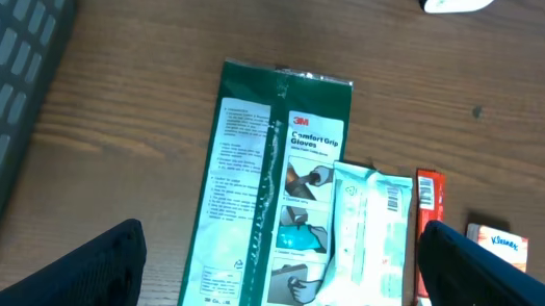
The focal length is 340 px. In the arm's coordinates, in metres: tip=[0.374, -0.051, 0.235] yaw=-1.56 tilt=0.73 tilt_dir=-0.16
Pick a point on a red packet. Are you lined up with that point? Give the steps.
Red packet: at (430, 179)
Going straight down, the gripper lands at: (241, 217)
Gap right in the image ≈ 0.197 m
Gap up in the image ≈ 0.038 m
Image right, in the arm's axes = (cos(yaw), sin(yaw)) = (cos(-1.56), sin(-1.56)) = (0.011, -1.000)
Image up, in the arm's axes = (-sin(yaw), cos(yaw)) = (1.000, 0.011)
Move = gap right * image right + gap up * image up = 0.197 * (0.011, -1.000) + 0.038 * (1.000, 0.011) = (0.040, -0.197) m
Target = tip + move = (0.374, -0.051) + (0.040, -0.197) = (0.414, -0.248) m
Distance to move = sqrt(0.040^2 + (-0.197)^2) = 0.201 m
Lined up (within 0.02 m)? 0.201 >= 0.02, so no
